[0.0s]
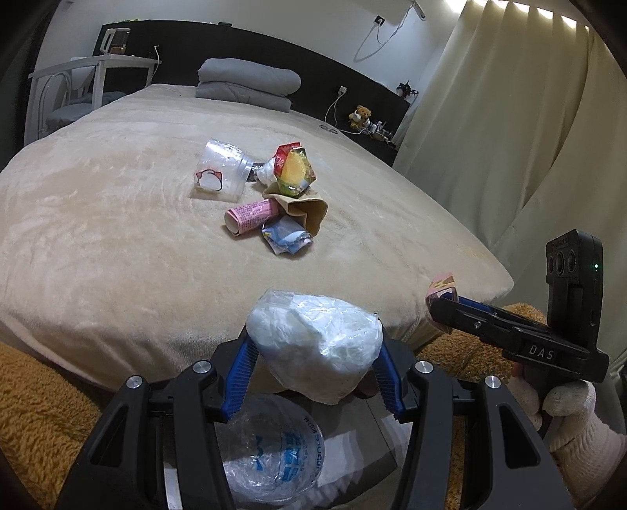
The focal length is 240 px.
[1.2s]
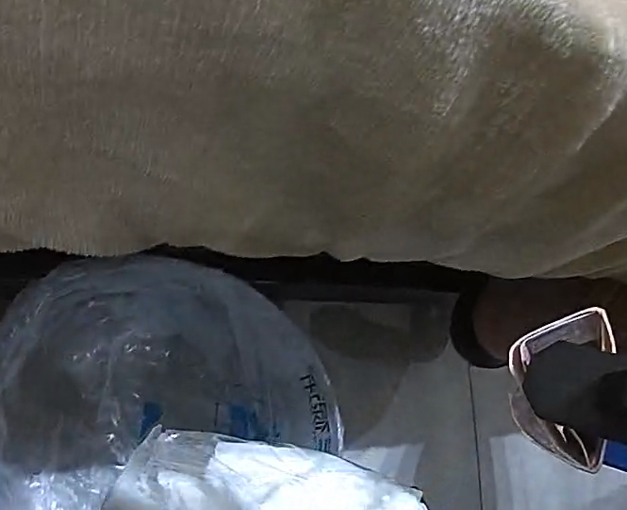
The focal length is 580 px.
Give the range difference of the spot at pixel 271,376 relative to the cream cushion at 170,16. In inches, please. 12.5 inches
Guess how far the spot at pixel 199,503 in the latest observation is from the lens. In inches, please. 3.3 inches
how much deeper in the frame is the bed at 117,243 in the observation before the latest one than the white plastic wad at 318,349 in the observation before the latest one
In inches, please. 4.0 inches
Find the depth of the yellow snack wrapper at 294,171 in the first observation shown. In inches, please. 11.2 inches
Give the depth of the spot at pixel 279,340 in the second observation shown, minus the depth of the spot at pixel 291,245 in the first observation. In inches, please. 4.2 inches
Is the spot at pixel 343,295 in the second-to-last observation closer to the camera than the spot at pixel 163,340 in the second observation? yep
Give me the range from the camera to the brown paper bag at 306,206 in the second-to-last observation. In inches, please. 11.0 inches
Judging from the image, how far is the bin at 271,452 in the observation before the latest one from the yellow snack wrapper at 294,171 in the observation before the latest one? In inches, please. 23.2 inches
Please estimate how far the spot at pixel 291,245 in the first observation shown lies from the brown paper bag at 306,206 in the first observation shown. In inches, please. 1.9 inches
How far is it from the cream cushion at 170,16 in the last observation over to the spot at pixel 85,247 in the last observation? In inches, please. 4.0 inches
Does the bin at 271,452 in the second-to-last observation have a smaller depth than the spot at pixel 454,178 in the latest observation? nope
